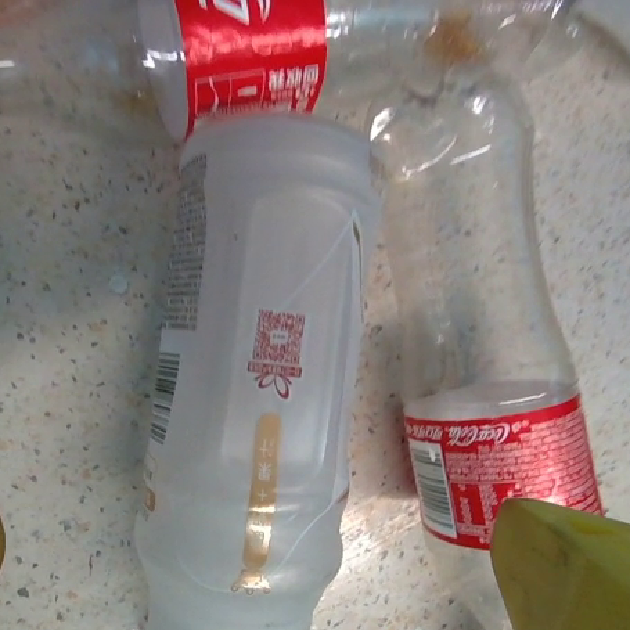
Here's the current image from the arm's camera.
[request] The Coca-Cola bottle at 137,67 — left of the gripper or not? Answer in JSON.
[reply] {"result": true}
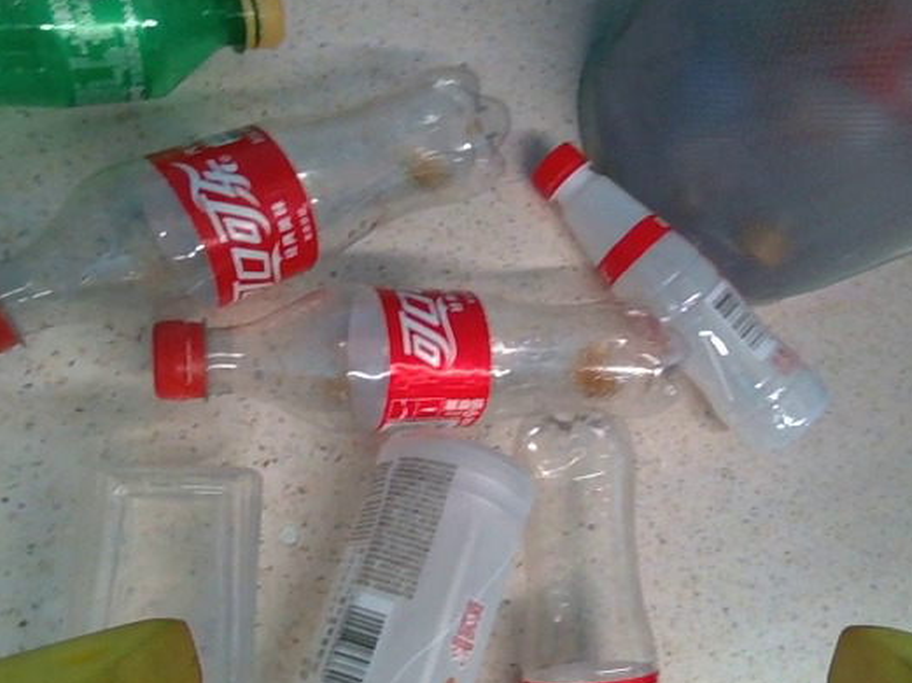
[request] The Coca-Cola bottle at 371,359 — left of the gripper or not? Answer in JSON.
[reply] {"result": true}
